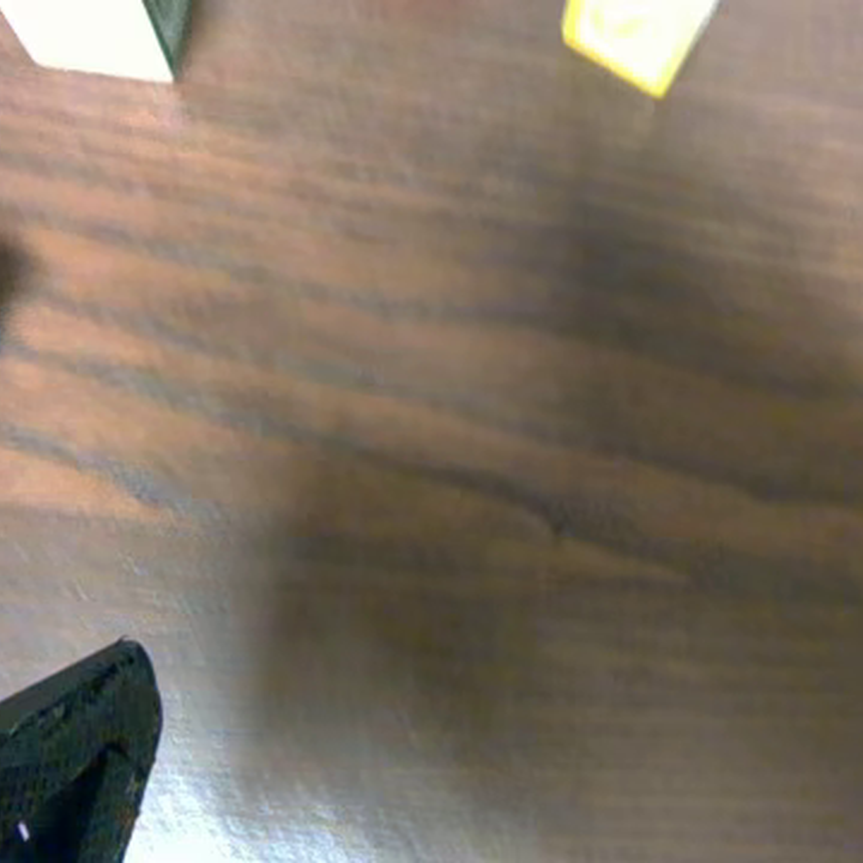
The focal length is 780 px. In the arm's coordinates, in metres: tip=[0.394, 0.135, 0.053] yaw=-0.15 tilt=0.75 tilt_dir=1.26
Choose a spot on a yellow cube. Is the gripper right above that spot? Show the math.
Yellow cube: pixel (619, 39)
Where the gripper would land: (483, 700)
Error right in the picture ≈ 0.029 m
Error up in the picture ≈ 0.151 m
Picture right, in the arm's axes = (cos(yaw), sin(yaw)) = (cos(-0.15), sin(-0.15)) = (0.989, -0.149)
Picture up, in the arm's axes = (-sin(yaw), cos(yaw)) = (0.149, 0.989)
Move = error right × picture right + error up × picture up = 0.029 × (0.989, -0.149) + 0.151 × (0.149, 0.989) = (0.051, 0.145) m
Goal = tip + move = (0.394, 0.135) + (0.051, 0.145) = (0.445, 0.280) m
Distance to move = √(0.051² + 0.145²) = 0.154 m
Lined up (within 0.02 m)? 0.154 ≥ 0.02, so no
